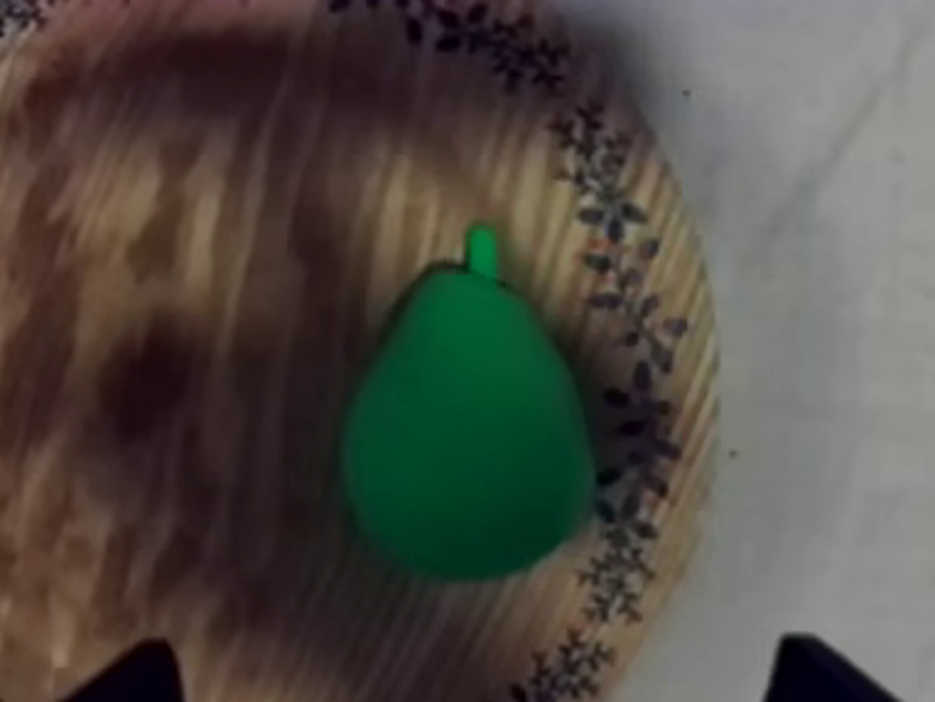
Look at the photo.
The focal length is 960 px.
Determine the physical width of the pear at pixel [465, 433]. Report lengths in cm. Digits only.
6.1

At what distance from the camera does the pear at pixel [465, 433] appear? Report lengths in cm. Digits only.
21.9

